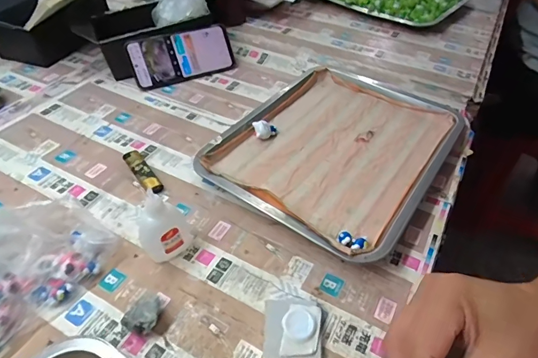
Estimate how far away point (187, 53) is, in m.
0.642
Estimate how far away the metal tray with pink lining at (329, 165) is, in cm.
52.1
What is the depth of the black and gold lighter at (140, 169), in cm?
48.3
